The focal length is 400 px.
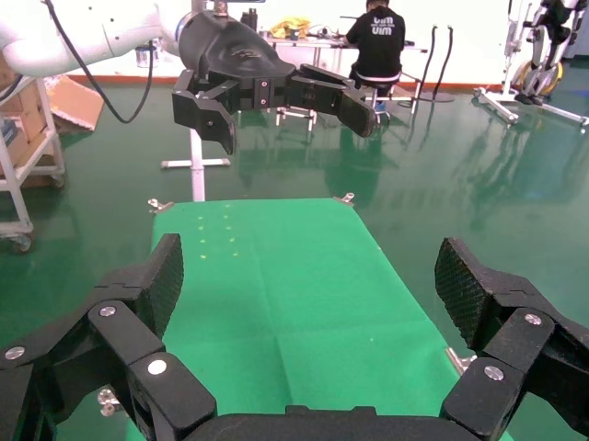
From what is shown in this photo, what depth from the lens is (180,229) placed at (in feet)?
3.58

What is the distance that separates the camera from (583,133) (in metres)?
3.77

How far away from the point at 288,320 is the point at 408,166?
98.22 inches

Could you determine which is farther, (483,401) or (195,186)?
(195,186)

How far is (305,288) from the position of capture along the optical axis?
0.90m

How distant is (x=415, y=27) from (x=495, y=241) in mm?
2791

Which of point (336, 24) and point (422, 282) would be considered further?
point (336, 24)

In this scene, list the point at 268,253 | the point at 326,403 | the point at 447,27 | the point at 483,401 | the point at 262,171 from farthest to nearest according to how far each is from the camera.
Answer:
1. the point at 447,27
2. the point at 262,171
3. the point at 268,253
4. the point at 326,403
5. the point at 483,401

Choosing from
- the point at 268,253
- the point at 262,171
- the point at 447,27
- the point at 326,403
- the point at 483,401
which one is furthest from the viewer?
the point at 447,27

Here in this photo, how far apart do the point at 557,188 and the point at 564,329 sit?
3274 millimetres

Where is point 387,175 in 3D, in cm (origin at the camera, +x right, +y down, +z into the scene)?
(67.4, -32.3, 292.4)

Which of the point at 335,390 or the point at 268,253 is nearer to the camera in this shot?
the point at 335,390

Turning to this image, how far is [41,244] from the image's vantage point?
188.1 cm

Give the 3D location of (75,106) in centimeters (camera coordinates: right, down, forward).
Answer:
(-170.1, -89.2, 308.2)

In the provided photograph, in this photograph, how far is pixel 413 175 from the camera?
293.4 centimetres

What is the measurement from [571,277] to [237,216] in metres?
1.84

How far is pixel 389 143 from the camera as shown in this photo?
3432mm

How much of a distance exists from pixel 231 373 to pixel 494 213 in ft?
7.61

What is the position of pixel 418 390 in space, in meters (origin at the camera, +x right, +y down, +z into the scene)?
(0.212, 0.293, 0.686)

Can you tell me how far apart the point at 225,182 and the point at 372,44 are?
1645 millimetres

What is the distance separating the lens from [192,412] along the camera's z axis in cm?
7.2

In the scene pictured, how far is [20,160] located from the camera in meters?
1.74

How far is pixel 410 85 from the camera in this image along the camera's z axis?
4403 millimetres
